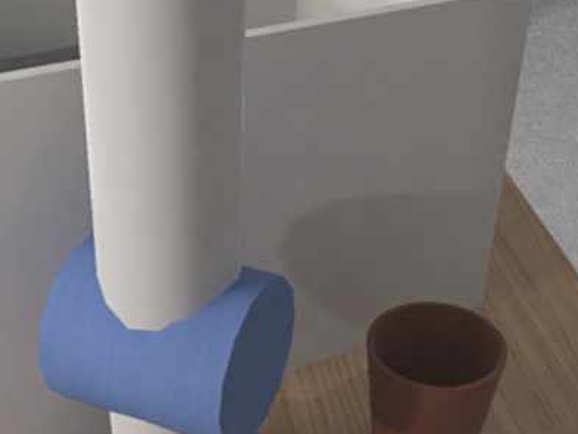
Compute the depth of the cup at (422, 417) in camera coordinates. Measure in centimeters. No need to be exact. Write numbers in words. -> forty-nine centimetres
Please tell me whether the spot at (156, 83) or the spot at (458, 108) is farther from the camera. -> the spot at (458, 108)
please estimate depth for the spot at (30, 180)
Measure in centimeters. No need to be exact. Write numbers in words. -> forty-eight centimetres
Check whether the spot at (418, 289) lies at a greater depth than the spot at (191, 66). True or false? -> true
